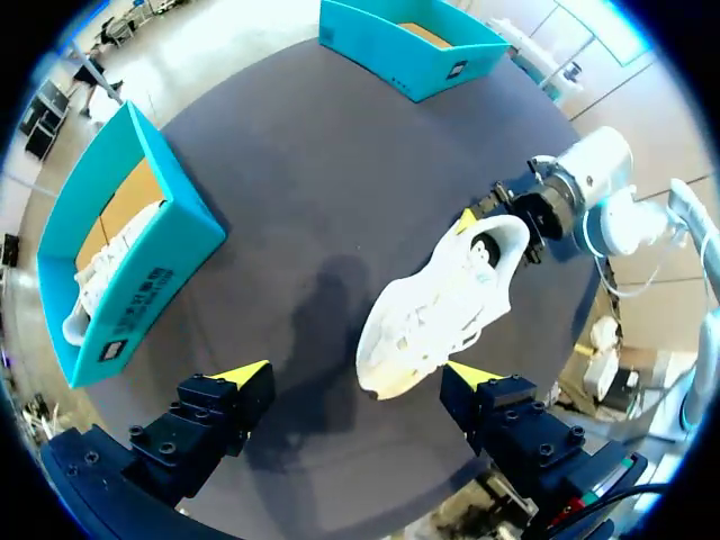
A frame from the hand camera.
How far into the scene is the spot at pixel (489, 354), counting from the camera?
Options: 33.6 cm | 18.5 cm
33.6 cm
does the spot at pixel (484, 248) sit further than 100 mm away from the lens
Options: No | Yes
Yes
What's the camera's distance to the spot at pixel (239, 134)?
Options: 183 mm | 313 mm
313 mm
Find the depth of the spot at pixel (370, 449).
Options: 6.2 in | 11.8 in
11.8 in
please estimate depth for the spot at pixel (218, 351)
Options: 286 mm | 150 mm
286 mm
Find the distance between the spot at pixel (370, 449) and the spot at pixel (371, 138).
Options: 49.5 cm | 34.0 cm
49.5 cm
